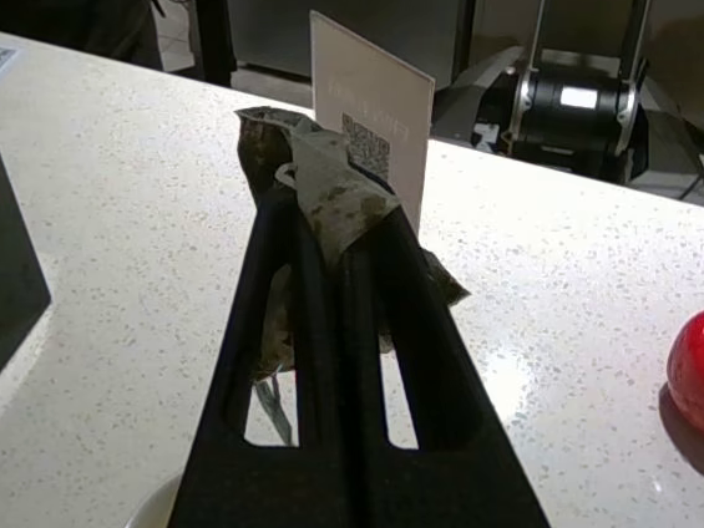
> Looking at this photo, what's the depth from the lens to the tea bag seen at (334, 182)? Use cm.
11.1 cm.
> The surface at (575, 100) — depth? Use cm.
132.4 cm.
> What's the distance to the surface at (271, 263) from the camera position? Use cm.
11.4 cm.
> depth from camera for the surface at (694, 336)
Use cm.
45.3 cm.
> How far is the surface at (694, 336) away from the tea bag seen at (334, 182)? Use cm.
39.0 cm.
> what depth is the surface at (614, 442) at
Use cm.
47.1 cm.
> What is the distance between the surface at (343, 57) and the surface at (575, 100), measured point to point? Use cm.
92.4 cm.
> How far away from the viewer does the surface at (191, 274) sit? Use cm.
55.3 cm.
